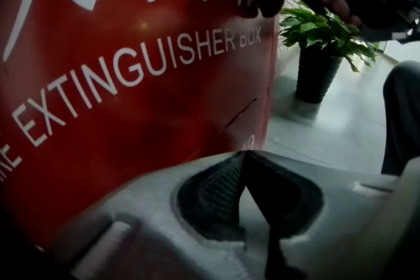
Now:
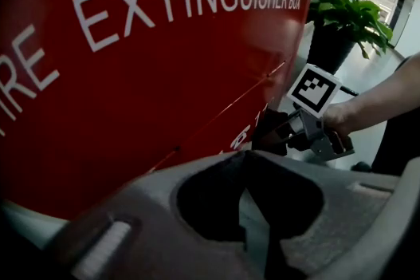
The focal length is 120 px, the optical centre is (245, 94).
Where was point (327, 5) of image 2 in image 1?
[309, 25]
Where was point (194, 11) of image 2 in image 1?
[92, 101]
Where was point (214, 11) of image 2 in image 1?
[115, 93]
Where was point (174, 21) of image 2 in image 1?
[79, 116]
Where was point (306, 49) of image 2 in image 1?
[295, 70]
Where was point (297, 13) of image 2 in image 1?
[260, 46]
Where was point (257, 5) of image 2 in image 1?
[178, 64]
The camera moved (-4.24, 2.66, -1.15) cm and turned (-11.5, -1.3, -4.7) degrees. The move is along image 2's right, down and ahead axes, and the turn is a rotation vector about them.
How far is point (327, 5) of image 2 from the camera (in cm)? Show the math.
In image 1: (309, 25)
Lens distortion: too large to triangulate
Estimated depth ≈ 37.3 cm
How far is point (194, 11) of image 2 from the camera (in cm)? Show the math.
In image 1: (92, 101)
Lens distortion: too large to triangulate
Estimated depth ≈ 4.2 cm
